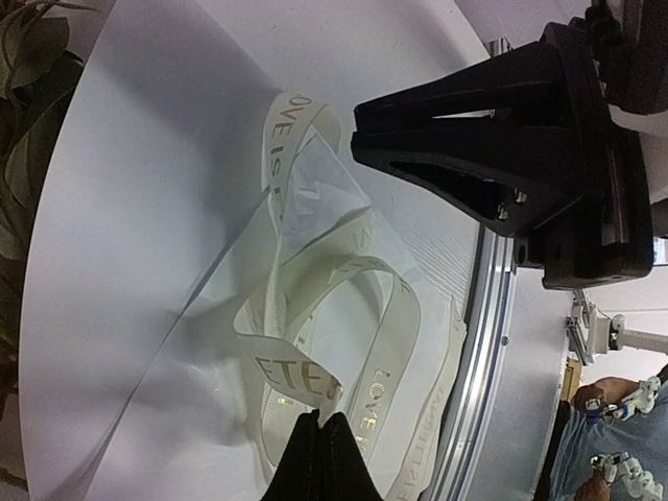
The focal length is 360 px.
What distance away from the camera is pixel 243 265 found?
0.18 m

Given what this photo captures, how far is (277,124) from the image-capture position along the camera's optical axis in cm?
17.9

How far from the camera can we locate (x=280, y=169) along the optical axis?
0.18 metres

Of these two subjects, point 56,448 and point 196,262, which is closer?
point 56,448

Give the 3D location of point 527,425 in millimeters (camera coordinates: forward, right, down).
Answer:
(469, 334, 299)

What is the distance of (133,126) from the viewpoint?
143 mm

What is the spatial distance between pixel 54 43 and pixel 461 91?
0.15m

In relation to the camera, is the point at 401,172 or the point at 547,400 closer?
the point at 401,172

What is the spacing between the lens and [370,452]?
202mm

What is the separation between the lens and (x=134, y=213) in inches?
5.64

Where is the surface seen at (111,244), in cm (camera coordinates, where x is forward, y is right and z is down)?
(13.5, -9.3, 0.0)

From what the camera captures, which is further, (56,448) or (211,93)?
(211,93)

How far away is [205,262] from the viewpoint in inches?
6.54

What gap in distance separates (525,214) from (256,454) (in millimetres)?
174

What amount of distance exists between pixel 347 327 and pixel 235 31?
190 millimetres

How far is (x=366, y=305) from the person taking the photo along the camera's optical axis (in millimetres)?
218

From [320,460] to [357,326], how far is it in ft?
0.47
